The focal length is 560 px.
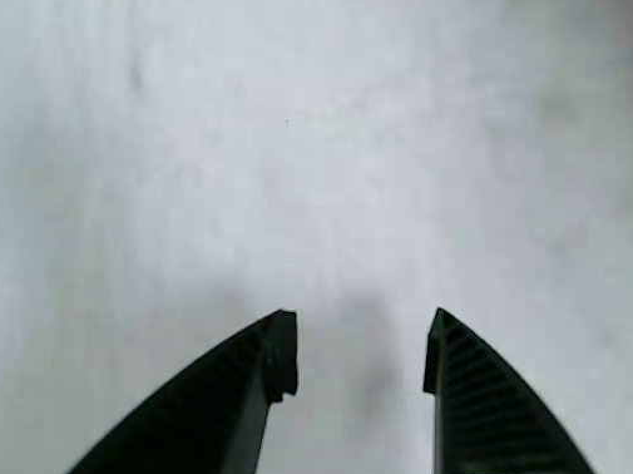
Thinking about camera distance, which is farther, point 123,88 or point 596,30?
point 123,88

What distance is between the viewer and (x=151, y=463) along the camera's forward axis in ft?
0.280

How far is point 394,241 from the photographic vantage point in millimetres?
147

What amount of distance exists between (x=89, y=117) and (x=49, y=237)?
38mm

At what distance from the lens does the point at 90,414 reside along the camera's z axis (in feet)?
0.517

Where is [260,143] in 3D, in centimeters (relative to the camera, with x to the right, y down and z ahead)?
(-1.6, -2.6, 16.0)

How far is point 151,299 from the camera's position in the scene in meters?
0.159

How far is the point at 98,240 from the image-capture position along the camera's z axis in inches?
6.53

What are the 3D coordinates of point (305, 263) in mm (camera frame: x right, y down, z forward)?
(-3, 7, 151)

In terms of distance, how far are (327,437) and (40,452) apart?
3.24 inches

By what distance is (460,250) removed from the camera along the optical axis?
14.3 cm

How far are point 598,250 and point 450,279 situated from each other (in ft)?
0.116

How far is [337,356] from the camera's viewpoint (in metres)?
0.145

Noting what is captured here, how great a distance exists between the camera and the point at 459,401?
9.7 centimetres

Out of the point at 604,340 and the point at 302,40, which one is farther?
the point at 302,40

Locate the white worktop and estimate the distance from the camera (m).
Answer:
[301, 98], 0.159 m

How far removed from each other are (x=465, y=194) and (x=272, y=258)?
2.11 inches

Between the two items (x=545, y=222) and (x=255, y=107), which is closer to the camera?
(x=545, y=222)
